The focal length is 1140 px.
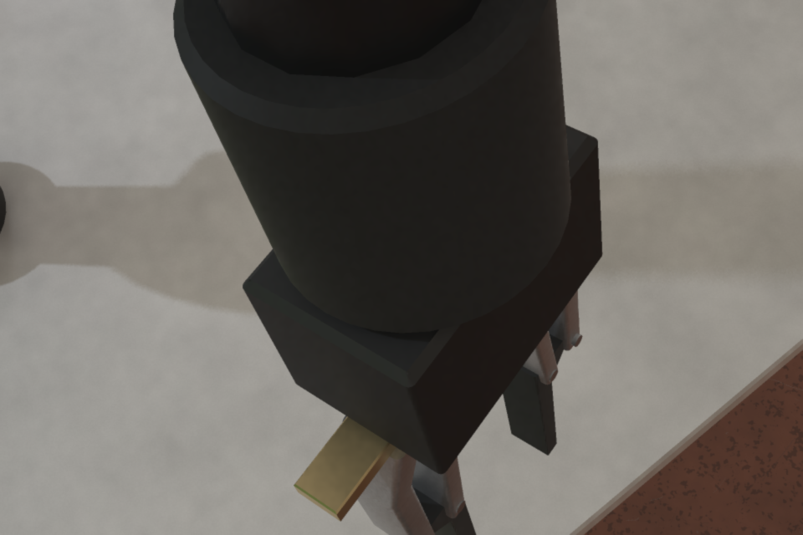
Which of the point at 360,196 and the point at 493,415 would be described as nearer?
the point at 360,196

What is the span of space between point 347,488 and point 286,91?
0.131m

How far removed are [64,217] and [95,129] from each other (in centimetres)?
6.6

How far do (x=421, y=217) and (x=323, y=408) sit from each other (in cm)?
44.1

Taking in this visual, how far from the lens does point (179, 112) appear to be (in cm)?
73.4

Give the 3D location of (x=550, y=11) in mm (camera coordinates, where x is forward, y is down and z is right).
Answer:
(199, -45, 26)

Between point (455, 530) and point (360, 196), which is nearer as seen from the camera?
point (360, 196)

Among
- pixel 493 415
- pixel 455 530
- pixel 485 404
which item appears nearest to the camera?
pixel 485 404

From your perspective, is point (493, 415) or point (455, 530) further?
point (493, 415)

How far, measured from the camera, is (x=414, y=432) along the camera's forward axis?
26.8 centimetres

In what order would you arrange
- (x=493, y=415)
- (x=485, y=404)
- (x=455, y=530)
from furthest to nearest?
1. (x=493, y=415)
2. (x=455, y=530)
3. (x=485, y=404)

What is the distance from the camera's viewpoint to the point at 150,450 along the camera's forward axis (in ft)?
2.068

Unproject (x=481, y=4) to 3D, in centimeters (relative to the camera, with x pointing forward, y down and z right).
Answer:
(19.4, -4.5, 1.4)

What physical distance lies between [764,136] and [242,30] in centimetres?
58.3

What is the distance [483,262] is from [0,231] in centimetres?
53.2

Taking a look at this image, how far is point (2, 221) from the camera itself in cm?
69.3

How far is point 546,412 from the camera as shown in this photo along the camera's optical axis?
0.394m

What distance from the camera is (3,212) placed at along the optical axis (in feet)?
2.279

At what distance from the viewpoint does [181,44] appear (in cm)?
20.4

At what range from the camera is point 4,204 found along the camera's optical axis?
69.8cm

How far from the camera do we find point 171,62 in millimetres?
753

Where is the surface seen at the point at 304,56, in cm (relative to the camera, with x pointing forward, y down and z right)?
(18.8, -3.5, -1.6)

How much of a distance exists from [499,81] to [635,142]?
541 mm
